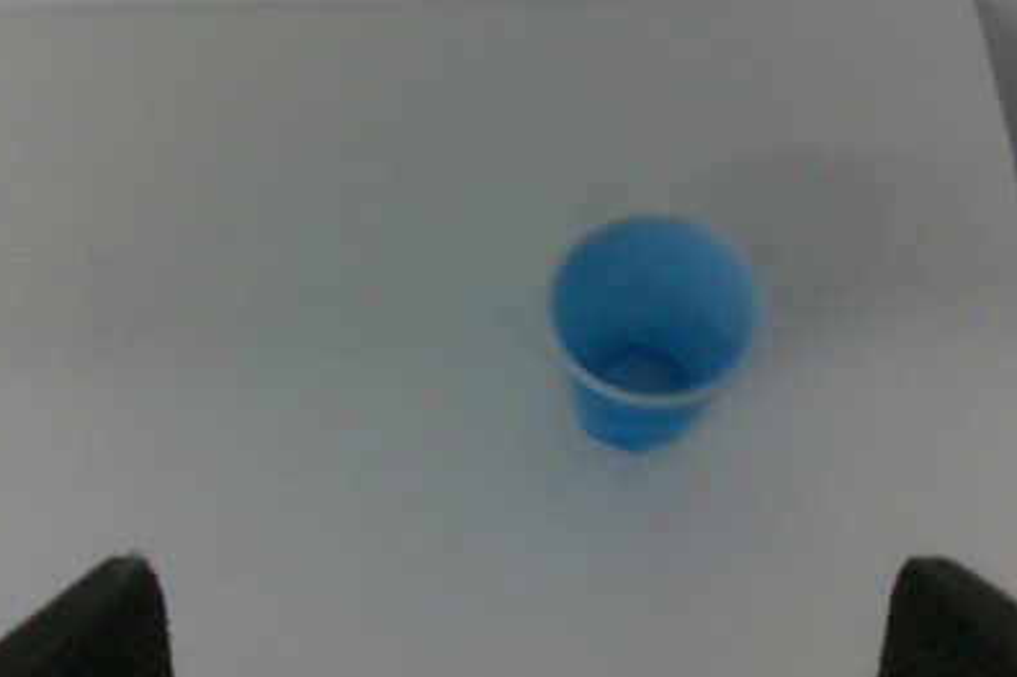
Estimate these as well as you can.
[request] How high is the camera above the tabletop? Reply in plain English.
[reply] The lens's height over the tabletop is 0.409 m.
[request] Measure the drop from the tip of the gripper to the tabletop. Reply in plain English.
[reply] The tool tip's height over the tabletop is 0.289 m.
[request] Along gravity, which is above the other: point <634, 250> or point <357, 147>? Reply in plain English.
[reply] The one that's higher is point <634, 250>.
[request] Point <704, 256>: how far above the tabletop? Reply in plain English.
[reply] Measured up from the tabletop, point <704, 256> is at 0.073 m.
